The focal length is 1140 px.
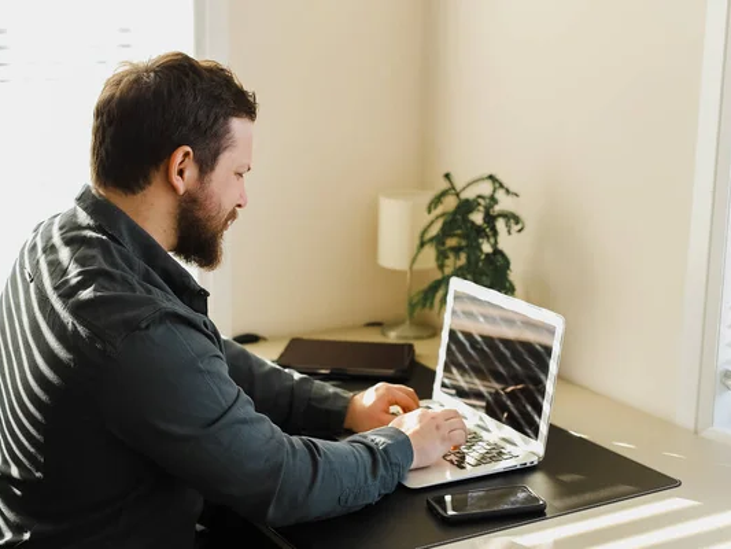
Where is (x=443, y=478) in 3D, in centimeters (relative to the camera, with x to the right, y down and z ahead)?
(12, 32, 178)

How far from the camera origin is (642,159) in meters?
2.12

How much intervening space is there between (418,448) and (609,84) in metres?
0.84

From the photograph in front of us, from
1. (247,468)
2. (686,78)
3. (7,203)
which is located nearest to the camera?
(247,468)

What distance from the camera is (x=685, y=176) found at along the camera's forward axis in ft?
6.66

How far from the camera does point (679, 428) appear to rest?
6.85ft

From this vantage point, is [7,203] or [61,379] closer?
[61,379]

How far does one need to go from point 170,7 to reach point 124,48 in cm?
14

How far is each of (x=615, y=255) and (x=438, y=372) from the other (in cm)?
42

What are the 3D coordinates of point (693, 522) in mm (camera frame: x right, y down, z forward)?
(478, 361, 1667)

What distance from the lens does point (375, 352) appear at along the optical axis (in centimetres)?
243

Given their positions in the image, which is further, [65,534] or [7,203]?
[7,203]

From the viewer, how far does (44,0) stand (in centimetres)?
232

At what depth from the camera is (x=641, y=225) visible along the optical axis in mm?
2135

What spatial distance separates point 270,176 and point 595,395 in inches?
35.0

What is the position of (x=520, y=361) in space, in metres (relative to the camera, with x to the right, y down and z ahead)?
(0.26, 0.15, 1.92)

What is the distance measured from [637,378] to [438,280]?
46cm

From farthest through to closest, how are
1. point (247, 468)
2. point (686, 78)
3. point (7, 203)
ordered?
point (7, 203), point (686, 78), point (247, 468)

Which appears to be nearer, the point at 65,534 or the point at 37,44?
the point at 65,534

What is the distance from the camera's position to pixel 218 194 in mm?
1683

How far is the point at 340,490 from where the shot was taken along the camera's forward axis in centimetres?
162

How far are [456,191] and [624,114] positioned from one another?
1.46ft

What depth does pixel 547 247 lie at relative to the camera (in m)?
2.38
